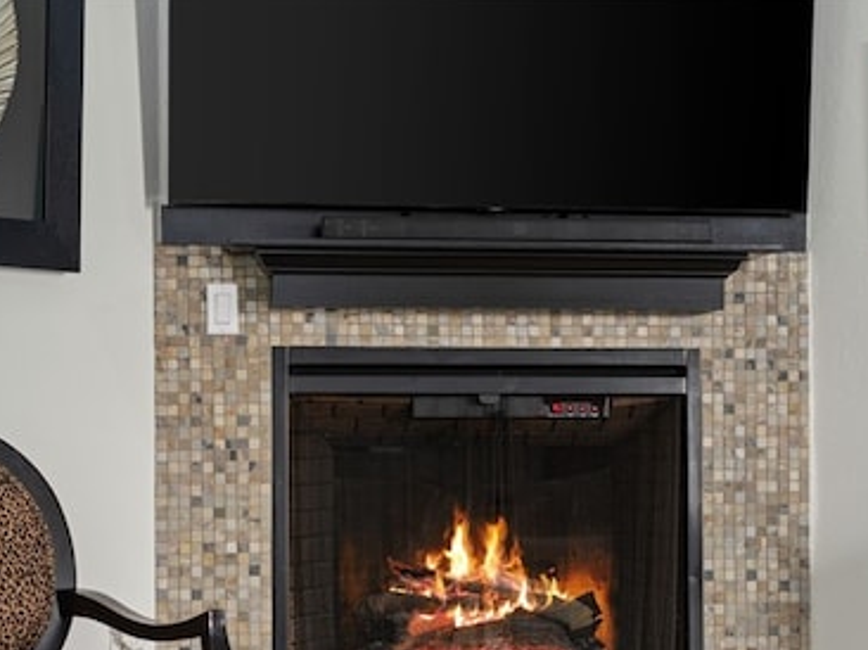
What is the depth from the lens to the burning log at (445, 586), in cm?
447.3
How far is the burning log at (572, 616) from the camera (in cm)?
451.6
